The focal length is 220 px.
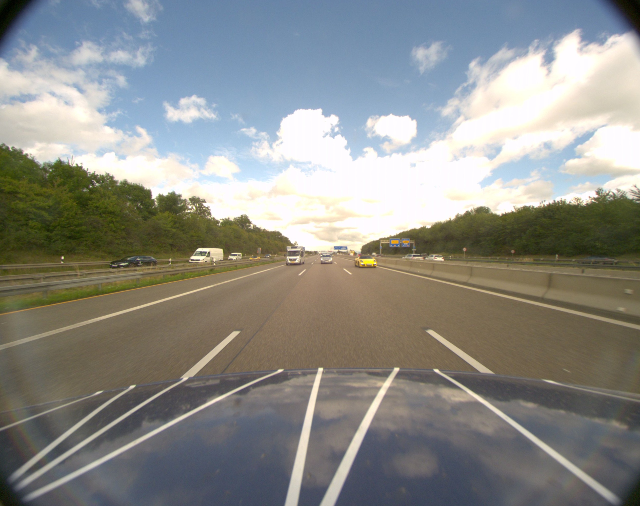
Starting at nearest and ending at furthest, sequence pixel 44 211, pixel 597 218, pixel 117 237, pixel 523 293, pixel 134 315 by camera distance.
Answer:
pixel 134 315 → pixel 523 293 → pixel 44 211 → pixel 117 237 → pixel 597 218

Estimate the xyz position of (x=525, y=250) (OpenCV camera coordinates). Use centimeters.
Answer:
(4965, -124, 5461)

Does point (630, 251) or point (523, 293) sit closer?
point (523, 293)

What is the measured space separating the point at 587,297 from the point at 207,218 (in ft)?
221

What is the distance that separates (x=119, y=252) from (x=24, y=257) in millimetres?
8685

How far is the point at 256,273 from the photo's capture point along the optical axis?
19.0 m

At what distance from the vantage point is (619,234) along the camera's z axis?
122 ft

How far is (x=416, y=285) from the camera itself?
10998 millimetres

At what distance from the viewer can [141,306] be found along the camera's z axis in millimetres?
7732

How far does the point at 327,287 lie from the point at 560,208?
220 ft

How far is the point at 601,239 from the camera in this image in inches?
1515

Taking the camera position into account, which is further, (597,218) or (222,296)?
(597,218)

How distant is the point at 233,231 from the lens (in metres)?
74.0

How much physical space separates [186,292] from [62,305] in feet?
12.6

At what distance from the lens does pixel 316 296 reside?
8.80 meters

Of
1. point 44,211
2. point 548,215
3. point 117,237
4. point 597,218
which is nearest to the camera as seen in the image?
point 44,211

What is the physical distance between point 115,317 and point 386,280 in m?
11.8

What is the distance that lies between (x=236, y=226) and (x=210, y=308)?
253 ft

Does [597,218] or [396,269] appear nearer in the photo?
[396,269]

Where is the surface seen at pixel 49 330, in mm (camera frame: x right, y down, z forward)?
(-6504, 1783, 5378)

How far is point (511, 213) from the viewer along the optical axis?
218 feet

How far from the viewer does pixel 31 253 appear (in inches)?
800

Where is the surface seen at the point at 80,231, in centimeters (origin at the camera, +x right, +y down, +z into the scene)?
(-2601, -264, 2431)
